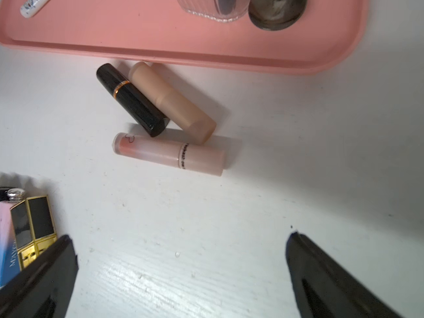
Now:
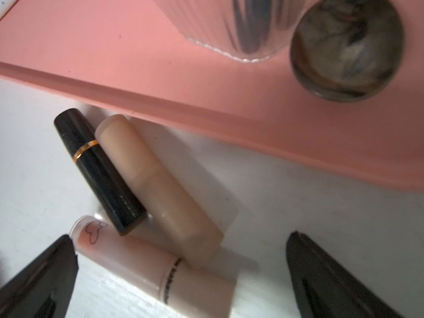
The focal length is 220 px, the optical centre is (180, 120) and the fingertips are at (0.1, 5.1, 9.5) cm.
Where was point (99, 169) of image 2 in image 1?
[131, 97]
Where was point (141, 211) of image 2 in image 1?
[162, 118]
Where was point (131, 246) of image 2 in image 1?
[157, 140]
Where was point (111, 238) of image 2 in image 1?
[143, 139]
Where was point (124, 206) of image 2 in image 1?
[151, 116]
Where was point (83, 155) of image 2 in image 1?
[119, 91]
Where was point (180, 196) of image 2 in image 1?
[188, 103]
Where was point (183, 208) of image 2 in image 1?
[190, 108]
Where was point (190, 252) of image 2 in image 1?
[195, 133]
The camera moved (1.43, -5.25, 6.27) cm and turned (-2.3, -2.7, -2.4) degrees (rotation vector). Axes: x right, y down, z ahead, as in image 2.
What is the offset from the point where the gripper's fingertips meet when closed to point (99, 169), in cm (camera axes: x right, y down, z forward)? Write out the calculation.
In image 1: (131, 97)
Lens distortion: small
Without the rotation = (131, 97) rotated by (2.3, 2.7, 2.4) degrees = (143, 86)
Parallax in y = 86 - 169 = -83 px
Pixels from centre = 86 - 120 = -34 px
Depth = (focal length * move down - pixels from centre * move ahead) / parallax = (220 * (-5.25) - (-34) * 6.27) / (-83) = (-1155 - (-213.18)) / (-83) = -941.82 / (-83) = 11.3 cm
Right of the camera = (x - centre x) * depth / focal length = (99 - 180) * 11.3 / 220 = -4.2 cm
Down from the camera = (y - centre y) * depth / focal length = (169 - 120) * 11.3 / 220 = 2.5 cm
From the fingertips = (right, down, depth) - fingertips = (-4.2, 2.5, 11.3) - (0.1, 5.1, 9.5) = (-4.3, -2.6, 1.8) cm
If I closed now, would that point be between the fingertips? no
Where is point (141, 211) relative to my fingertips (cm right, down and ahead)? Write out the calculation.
In image 1: (162, 118)
Lens distortion: small
Without the rotation = (162, 118) rotated by (2.3, 2.7, 2.4) degrees = (173, 109)
Parallax in y = 109 - 211 = -102 px
Pixels from centre = 109 - 120 = -11 px
Depth = (focal length * move down - pixels from centre * move ahead) / parallax = (220 * (-5.25) - (-11) * 6.27) / (-102) = (-1155 - (-68.97)) / (-102) = -1086.03 / (-102) = 10.6 cm
Right of the camera ≈ -1.9 cm
Down from the camera ≈ 4.2 cm
From the fingertips = (right, down, depth) - fingertips = (-1.9, 4.2, 10.6) - (0.1, 5.1, 9.5) = (-2.0, -0.9, 1.1) cm
If I closed now, would that point be between the fingertips? maybe
